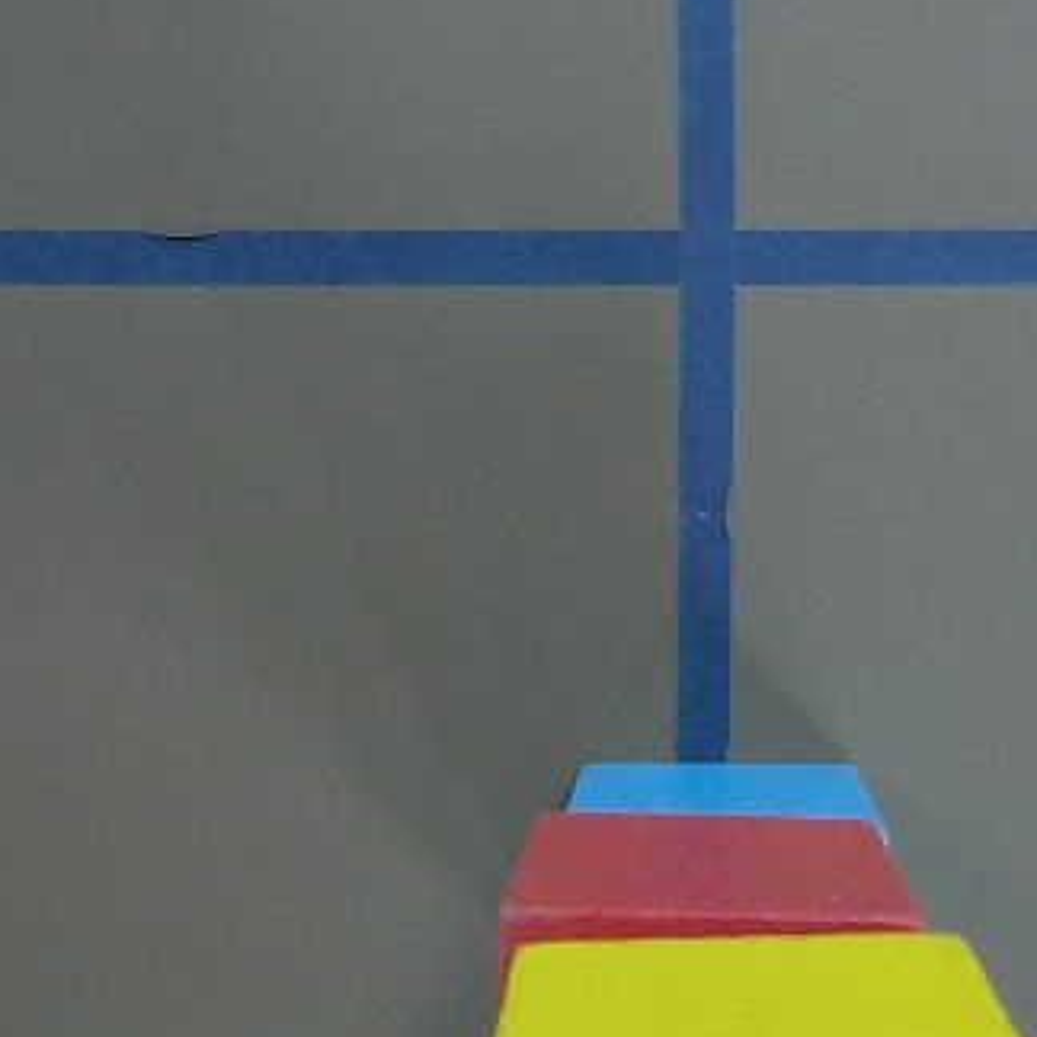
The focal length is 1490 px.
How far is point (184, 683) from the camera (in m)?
0.277
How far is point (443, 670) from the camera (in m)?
0.276
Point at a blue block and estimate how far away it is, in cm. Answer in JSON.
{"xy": [827, 792], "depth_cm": 25.4}
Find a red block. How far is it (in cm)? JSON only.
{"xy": [600, 878], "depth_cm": 19.5}
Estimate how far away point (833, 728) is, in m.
0.274
